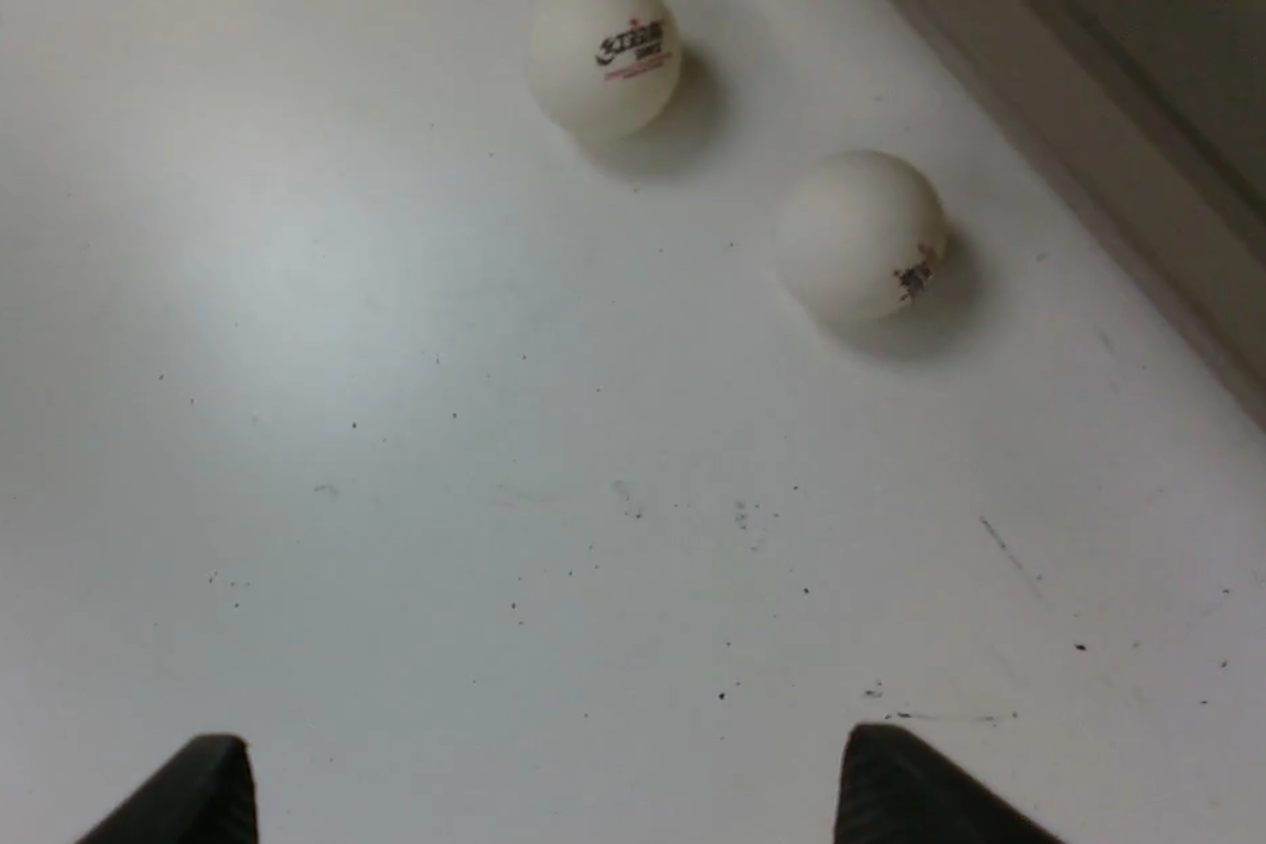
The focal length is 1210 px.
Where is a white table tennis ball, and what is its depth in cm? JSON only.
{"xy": [603, 42], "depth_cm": 29.7}
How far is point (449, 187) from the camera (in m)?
0.341
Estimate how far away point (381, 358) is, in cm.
33.9
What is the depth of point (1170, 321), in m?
0.300
